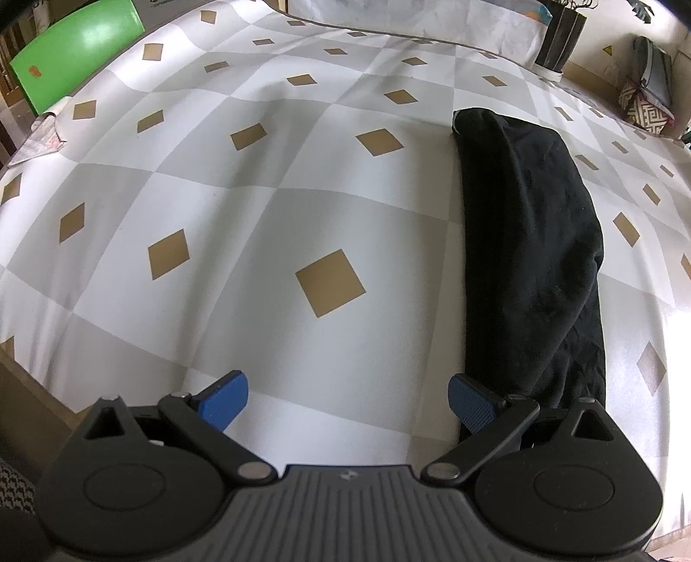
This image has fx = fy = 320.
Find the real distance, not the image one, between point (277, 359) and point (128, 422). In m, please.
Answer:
0.150
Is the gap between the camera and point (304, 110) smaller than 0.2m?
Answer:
No.
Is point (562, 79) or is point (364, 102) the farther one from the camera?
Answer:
point (562, 79)
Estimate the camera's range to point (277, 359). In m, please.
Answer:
0.220
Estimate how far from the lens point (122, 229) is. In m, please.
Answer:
0.284
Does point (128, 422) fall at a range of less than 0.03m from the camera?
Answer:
No.
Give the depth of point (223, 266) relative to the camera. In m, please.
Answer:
0.262
